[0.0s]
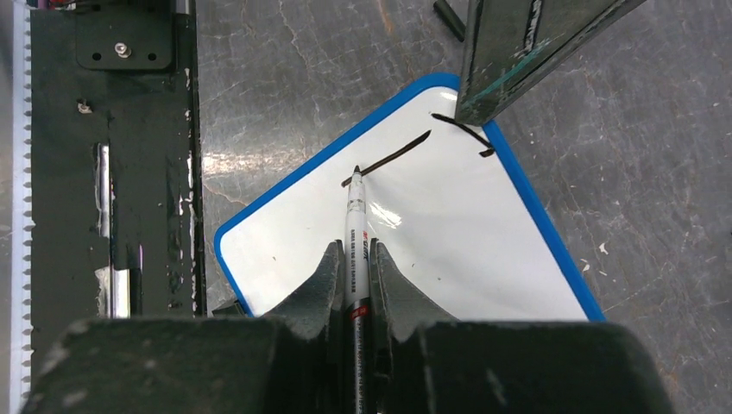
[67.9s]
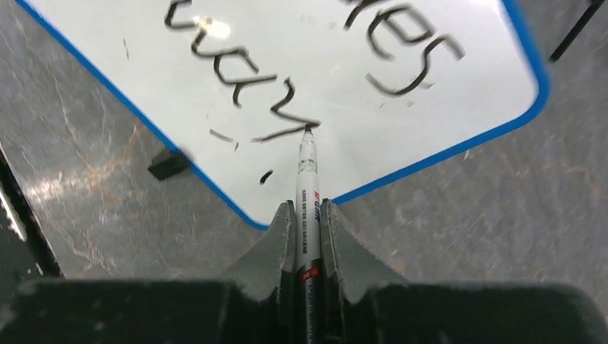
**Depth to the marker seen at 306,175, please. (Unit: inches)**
around 6.3 in

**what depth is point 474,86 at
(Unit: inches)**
around 7.4 in

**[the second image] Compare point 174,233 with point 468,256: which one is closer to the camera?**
point 174,233

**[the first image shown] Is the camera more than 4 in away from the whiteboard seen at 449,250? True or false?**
true

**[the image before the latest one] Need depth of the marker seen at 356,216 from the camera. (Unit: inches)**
around 6.2 in

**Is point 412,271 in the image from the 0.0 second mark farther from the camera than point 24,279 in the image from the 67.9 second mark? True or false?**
false

